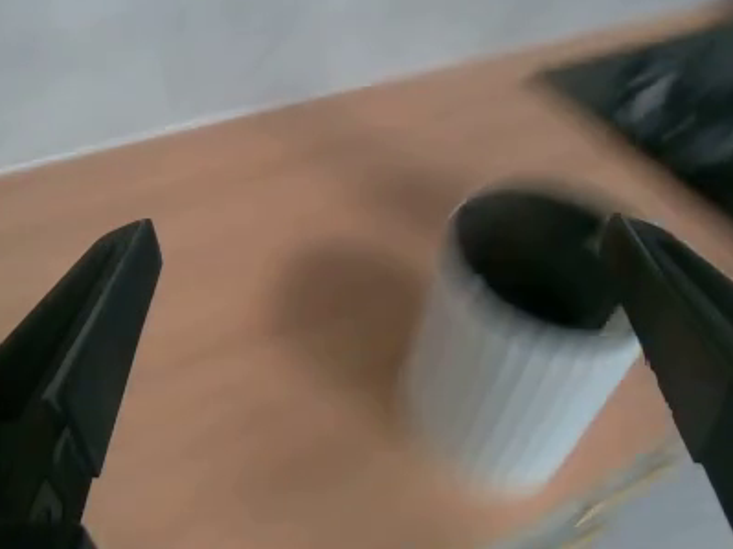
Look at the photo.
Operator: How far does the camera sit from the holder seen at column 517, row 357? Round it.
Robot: 36 cm
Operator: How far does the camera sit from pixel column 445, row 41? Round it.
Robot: 92 cm
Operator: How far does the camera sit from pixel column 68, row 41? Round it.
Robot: 62 cm
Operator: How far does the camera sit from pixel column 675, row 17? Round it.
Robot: 119 cm
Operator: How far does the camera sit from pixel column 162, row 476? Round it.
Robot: 48 cm
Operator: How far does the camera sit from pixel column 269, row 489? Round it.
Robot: 48 cm
